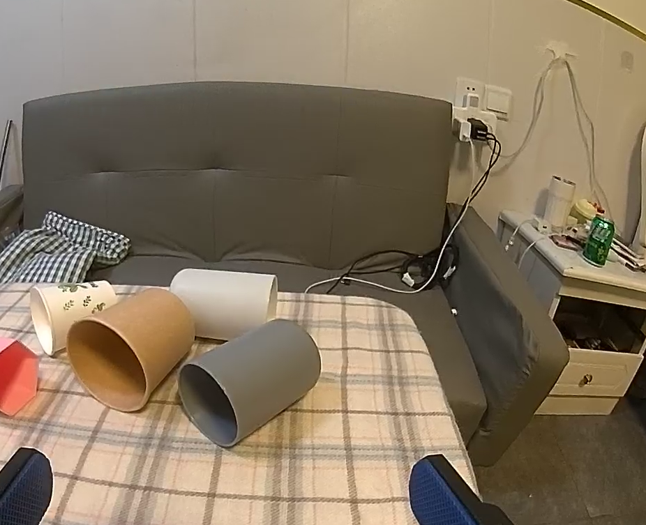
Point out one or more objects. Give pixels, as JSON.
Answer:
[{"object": "nightstand", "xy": [589, 308]}]

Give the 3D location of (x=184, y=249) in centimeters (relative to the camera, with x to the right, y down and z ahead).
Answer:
(-35.1, -3.7, 106.3)

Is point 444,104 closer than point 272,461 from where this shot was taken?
No

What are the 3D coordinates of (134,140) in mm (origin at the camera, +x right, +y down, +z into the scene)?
(-461, -326, 991)

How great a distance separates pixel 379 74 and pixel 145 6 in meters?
0.641

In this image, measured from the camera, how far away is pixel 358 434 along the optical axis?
333mm

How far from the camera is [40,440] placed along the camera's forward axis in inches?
10.46

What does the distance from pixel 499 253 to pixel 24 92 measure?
1365 mm

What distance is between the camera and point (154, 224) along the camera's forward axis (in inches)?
41.05

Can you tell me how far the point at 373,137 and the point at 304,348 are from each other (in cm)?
78.9

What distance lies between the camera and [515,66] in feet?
3.422

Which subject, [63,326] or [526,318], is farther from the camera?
[526,318]

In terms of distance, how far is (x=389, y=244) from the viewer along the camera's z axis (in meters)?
1.080

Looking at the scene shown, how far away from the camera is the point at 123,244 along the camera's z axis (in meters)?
1.015

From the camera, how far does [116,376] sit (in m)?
0.346

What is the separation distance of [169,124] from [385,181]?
0.547 metres

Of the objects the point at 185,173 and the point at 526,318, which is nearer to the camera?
the point at 526,318

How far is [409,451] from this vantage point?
0.320 metres
